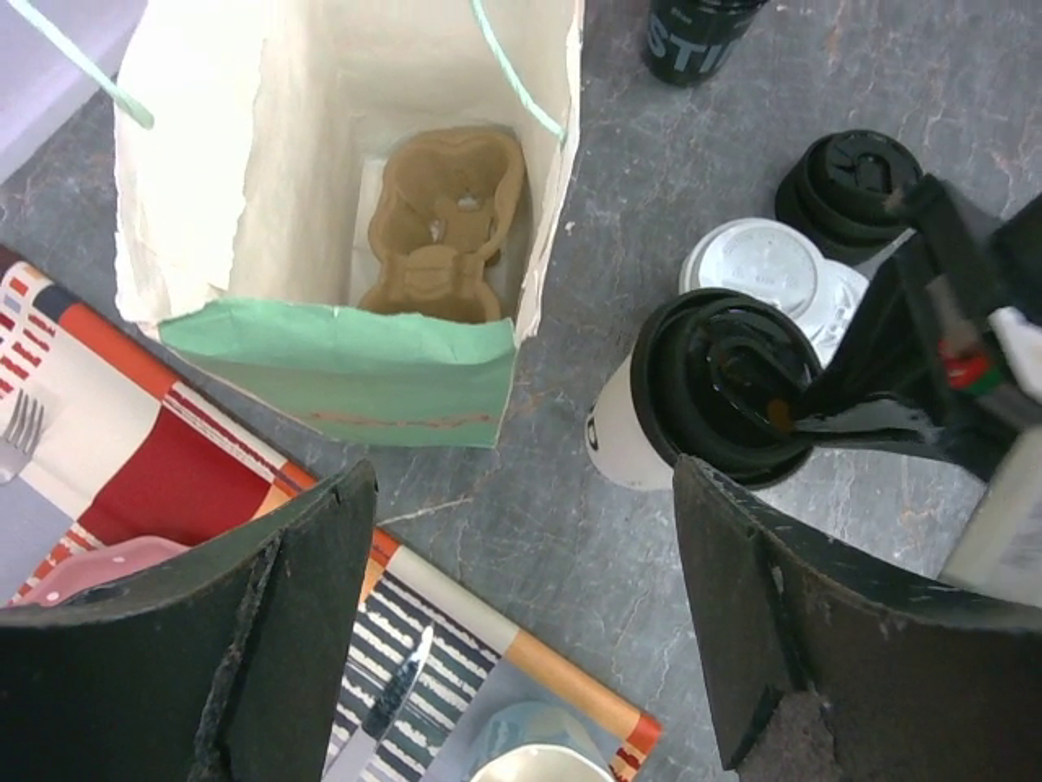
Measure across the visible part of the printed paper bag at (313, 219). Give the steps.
True size ≈ 12.7 cm
Edges: (118, 216), (555, 223)
Size in pixels = √((555 - 118)² + (223 - 216)²) = 437 px
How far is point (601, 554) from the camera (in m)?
0.43
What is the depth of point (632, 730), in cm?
39.5
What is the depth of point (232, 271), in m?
0.23
